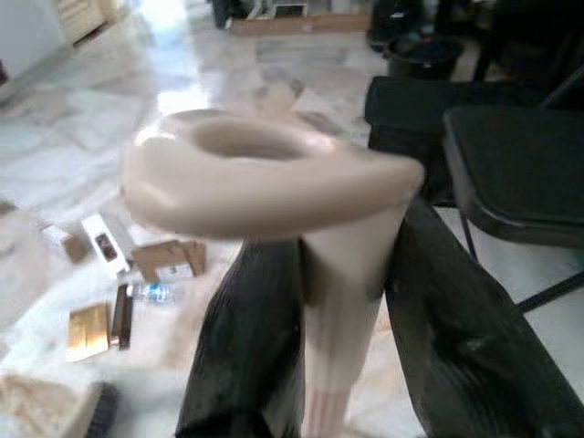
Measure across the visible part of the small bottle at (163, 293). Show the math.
True span ≈ 12.5 cm
Edges: (132, 293), (181, 293)
Apparent span = 181 - 132 = 49 px
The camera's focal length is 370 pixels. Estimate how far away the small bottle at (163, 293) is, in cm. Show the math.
Depth = focal length × true span / apparent span = 370 × 12.5 / 49 = 94.4 cm
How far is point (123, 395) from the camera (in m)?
0.782
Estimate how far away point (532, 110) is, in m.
0.793
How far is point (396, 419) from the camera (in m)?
0.705
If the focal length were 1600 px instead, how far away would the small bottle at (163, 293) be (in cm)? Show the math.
Depth = focal length × true span / apparent span = 1600 × 12.5 / 49 = 408.2 cm
